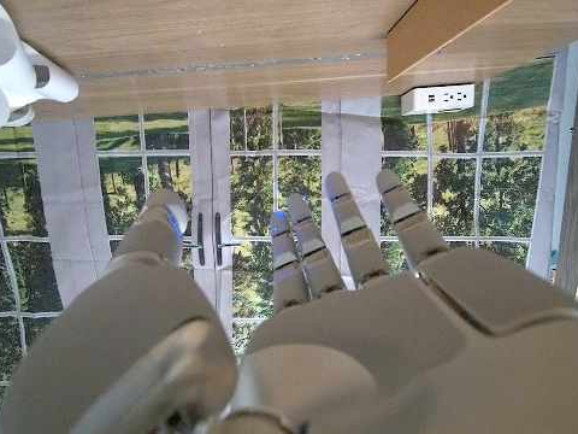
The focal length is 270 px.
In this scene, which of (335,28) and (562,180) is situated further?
(562,180)

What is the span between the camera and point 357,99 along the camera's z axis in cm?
66.3

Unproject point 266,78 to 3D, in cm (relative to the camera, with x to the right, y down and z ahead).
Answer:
(-3.8, -22.1, 47.3)

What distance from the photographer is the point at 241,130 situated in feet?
2.221

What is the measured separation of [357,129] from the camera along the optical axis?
2.188 ft

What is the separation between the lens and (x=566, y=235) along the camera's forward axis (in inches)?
48.42

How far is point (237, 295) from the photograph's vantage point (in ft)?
2.297

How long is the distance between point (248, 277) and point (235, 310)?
0.088 m

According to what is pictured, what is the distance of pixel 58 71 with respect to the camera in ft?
1.104

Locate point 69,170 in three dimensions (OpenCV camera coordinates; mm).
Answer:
(-557, -107, 698)

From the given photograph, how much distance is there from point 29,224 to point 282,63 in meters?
0.776

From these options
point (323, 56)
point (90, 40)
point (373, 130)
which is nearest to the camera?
point (90, 40)

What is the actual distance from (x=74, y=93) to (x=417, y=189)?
701 millimetres

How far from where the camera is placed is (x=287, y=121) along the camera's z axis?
67.0 centimetres

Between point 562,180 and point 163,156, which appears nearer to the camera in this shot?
point 163,156

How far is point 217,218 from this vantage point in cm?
68.4

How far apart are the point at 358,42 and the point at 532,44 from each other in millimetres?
278

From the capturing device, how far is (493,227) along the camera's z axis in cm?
67.6

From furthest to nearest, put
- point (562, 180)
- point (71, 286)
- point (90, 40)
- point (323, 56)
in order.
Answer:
1. point (562, 180)
2. point (71, 286)
3. point (323, 56)
4. point (90, 40)

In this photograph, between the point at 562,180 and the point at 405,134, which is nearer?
the point at 405,134

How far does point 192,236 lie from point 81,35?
45.8 centimetres

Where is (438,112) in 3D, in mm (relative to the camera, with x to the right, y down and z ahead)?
(375, -239, 665)

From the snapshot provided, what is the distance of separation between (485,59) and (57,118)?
2.992ft
